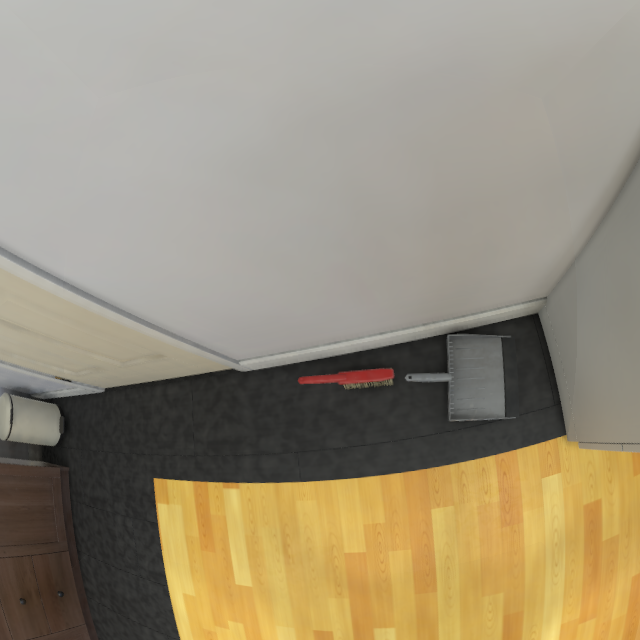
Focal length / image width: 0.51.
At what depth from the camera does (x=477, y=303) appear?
2.541 feet

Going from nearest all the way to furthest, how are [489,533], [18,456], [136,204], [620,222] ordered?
[136,204], [620,222], [489,533], [18,456]

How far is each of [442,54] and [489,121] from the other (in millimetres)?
103

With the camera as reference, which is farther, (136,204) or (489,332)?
(489,332)

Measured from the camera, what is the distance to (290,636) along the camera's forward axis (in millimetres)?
742

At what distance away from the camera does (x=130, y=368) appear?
1.020 m

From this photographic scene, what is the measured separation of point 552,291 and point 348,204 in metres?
0.687

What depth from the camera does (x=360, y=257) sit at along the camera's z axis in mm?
524

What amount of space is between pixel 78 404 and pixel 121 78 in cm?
173.7

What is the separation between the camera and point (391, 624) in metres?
0.682

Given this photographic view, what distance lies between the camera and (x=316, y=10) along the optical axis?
168mm

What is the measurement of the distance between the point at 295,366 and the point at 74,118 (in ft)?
3.060

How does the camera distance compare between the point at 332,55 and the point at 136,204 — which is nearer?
the point at 332,55

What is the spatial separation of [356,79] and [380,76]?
22 millimetres

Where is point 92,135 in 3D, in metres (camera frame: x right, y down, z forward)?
(-0.225, -0.182, 0.233)

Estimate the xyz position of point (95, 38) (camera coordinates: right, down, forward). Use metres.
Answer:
(-0.177, -0.222, 0.145)

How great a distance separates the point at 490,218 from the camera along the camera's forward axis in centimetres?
44.1

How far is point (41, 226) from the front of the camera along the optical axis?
12.77 inches

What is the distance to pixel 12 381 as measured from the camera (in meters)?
1.115

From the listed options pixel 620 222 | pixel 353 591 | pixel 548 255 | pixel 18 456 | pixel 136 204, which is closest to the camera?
pixel 136 204

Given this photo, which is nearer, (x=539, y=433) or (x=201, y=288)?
(x=201, y=288)

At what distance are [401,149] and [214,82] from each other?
0.670 ft

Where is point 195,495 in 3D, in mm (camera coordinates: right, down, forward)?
(-453, 638, 1015)
